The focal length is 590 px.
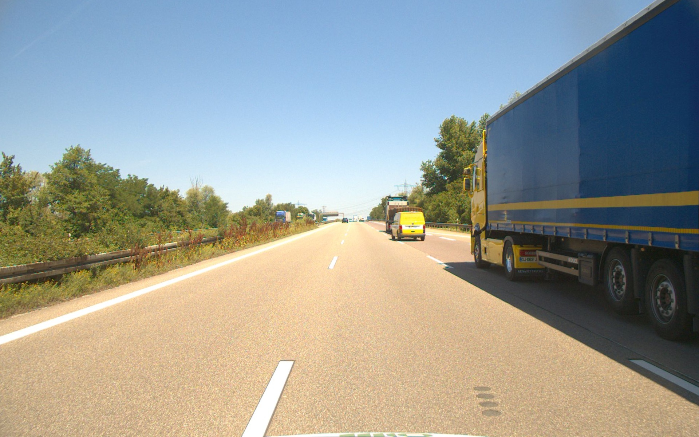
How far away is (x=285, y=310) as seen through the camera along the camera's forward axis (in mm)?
9812

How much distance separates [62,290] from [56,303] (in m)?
0.90

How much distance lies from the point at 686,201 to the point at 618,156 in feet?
6.05

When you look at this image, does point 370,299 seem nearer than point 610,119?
No

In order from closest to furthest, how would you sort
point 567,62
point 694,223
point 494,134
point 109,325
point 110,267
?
point 694,223
point 109,325
point 567,62
point 110,267
point 494,134

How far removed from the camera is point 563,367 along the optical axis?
19.4ft

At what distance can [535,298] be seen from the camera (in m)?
10.9

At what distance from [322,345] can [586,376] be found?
3.00 meters

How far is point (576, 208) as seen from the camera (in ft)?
33.4

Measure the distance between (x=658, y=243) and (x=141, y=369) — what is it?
7.29 meters

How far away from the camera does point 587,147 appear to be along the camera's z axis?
384 inches

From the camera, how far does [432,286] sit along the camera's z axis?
13018 mm

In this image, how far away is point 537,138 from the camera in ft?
39.8

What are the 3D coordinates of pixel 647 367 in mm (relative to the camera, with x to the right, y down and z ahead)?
(2883, 1437, 5793)

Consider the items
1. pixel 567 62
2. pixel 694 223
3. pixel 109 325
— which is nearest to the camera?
pixel 694 223

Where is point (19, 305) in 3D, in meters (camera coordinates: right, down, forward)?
(-5.89, 1.52, 10.31)

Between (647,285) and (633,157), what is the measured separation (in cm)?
168

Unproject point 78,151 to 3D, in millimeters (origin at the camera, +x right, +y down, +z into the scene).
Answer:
(-28857, -6266, 61246)

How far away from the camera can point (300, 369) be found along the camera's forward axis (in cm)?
592

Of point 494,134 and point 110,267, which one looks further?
point 494,134

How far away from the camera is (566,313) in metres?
9.13

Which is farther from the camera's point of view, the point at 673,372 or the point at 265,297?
the point at 265,297

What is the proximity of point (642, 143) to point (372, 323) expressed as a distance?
436 cm
